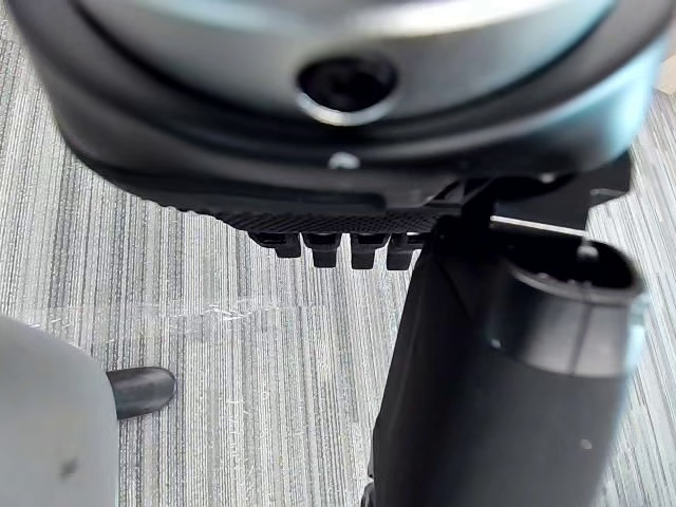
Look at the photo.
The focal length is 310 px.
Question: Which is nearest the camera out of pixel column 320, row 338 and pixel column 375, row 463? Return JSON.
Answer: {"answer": "pixel column 375, row 463"}

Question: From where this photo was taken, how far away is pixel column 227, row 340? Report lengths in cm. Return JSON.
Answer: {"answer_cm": 57.2}

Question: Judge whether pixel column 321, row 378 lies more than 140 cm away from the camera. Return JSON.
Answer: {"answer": false}

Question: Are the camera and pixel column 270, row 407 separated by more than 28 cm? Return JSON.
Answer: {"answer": true}

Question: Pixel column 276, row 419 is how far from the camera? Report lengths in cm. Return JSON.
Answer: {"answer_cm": 56.8}

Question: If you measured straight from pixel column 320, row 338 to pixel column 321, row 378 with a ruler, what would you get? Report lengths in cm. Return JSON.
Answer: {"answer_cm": 7.5}

